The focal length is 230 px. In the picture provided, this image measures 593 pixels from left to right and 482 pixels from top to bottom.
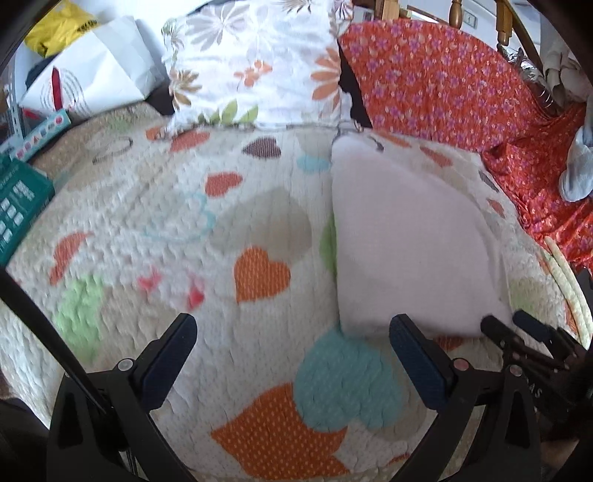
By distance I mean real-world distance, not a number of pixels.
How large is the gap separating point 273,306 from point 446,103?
26.90 inches

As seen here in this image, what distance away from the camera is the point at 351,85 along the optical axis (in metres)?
0.453

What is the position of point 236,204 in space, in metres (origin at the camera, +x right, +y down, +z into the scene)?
(-0.073, -0.058, 0.284)

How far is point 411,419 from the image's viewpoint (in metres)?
0.125

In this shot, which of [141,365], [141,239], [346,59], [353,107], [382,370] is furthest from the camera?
[353,107]

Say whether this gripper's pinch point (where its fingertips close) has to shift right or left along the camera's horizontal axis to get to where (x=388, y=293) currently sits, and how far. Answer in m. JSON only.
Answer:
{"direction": "right", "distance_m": 0.069}

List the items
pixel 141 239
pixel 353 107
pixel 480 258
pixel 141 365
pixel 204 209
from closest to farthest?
pixel 141 365
pixel 480 258
pixel 141 239
pixel 204 209
pixel 353 107

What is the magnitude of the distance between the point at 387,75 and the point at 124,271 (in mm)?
666

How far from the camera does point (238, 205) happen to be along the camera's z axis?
0.924 feet

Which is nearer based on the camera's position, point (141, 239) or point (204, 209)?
point (141, 239)

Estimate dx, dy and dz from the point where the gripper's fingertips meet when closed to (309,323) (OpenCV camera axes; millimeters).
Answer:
(14, 27, 52)

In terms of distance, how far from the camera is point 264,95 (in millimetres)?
393

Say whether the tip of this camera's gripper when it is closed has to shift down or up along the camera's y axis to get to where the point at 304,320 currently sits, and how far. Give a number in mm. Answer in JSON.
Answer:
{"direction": "down", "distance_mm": 26}

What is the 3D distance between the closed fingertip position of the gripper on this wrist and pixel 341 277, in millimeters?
61

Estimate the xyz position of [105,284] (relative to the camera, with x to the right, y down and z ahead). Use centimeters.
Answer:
(-19.9, 3.8, 17.8)

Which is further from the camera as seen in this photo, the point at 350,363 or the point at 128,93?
the point at 128,93

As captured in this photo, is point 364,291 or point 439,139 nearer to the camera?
point 364,291

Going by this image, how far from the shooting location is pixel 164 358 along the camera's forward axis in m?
0.072

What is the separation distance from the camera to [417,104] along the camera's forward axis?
1.509 feet

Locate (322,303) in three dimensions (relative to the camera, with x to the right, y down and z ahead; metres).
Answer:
(0.025, 0.048, 0.196)

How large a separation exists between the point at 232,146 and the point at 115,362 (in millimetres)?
384

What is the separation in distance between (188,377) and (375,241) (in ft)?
0.627

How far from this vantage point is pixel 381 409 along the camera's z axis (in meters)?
0.133

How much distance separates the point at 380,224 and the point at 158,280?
0.732 ft

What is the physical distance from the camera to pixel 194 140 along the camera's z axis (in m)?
0.394

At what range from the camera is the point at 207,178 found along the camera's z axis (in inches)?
12.60

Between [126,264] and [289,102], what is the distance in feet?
1.382
